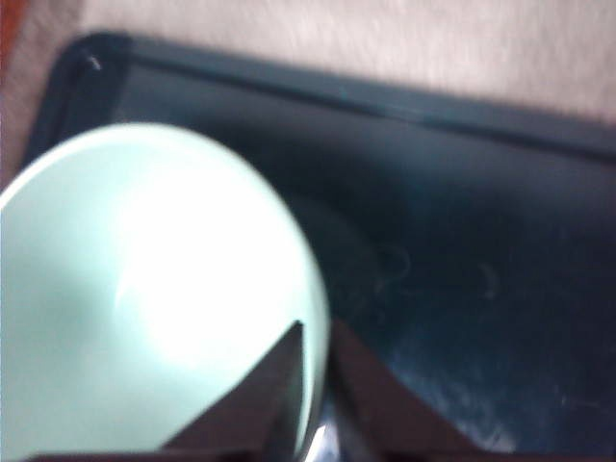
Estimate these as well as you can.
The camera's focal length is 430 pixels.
Seen from the camera, of pixel (529, 417) and pixel (142, 96) the further one is pixel (142, 96).
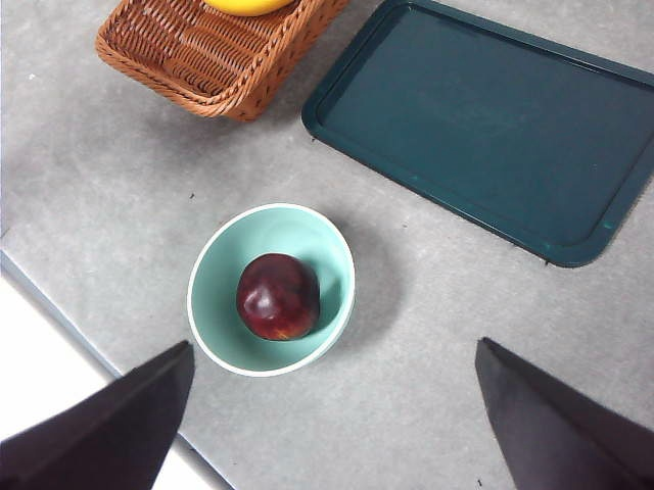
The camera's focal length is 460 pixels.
Seen from the camera, of pixel (481, 225) and pixel (53, 235) the further one is pixel (53, 235).
